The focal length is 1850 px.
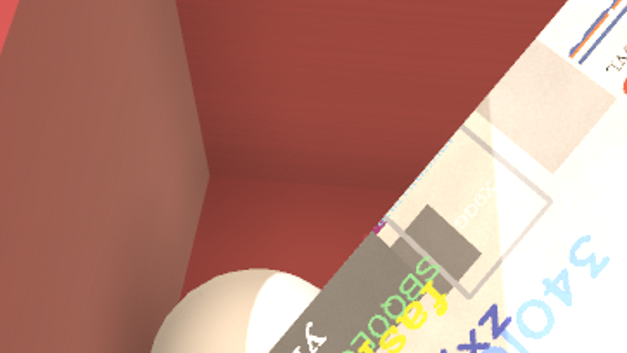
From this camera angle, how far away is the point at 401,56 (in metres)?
0.63

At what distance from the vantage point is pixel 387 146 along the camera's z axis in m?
0.67

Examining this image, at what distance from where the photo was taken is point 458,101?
640mm

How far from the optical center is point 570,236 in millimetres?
478

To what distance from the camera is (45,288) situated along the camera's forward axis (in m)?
0.51

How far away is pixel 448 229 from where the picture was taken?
50.3cm

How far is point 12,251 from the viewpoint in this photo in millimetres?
474

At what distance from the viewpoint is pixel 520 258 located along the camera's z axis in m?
0.48
